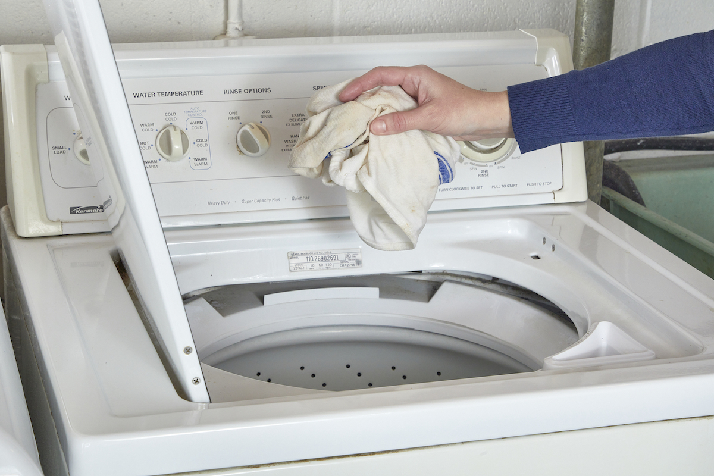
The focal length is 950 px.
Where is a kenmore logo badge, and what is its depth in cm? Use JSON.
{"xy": [90, 208], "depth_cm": 109.6}
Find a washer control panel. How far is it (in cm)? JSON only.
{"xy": [254, 146], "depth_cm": 110.1}
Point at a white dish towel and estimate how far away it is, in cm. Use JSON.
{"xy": [374, 163], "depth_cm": 96.7}
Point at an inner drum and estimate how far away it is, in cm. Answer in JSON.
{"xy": [382, 341], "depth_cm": 117.3}
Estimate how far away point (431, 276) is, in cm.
117.3
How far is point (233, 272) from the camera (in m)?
1.11
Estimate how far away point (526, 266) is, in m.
1.08
